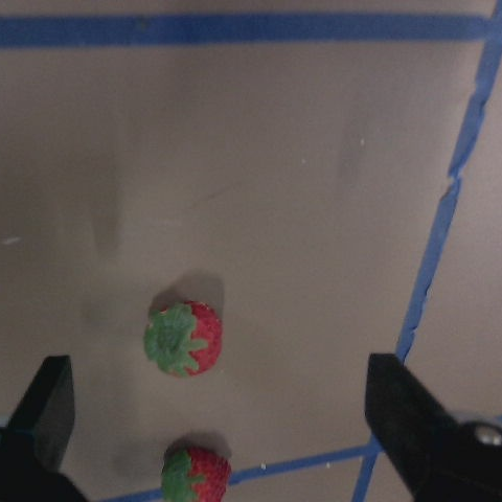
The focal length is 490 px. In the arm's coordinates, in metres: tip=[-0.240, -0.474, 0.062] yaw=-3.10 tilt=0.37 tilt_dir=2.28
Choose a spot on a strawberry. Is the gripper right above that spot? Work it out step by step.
Strawberry: at (182, 337)
Going straight down, the gripper lands at: (194, 311)
Offset right in the image ≈ -0.005 m
Offset up in the image ≈ -0.007 m
Image right, in the arm's axes = (cos(yaw), sin(yaw)) = (cos(-3.10), sin(-3.10)) = (-0.999, -0.042)
Image up, in the arm's axes = (-sin(yaw), cos(yaw)) = (0.042, -0.999)
Move = offset right × image right + offset up × image up = -0.005 × (-0.999, -0.042) + (-0.007) × (0.042, -0.999) = (0.005, 0.007) m
Target = tip + move = (-0.240, -0.474) + (0.005, 0.007) = (-0.235, -0.467) m
Length of the move = √(0.005² + 0.007²) = 0.009 m
Lined up (within 0.02 m)? 0.009 < 0.02, so yes
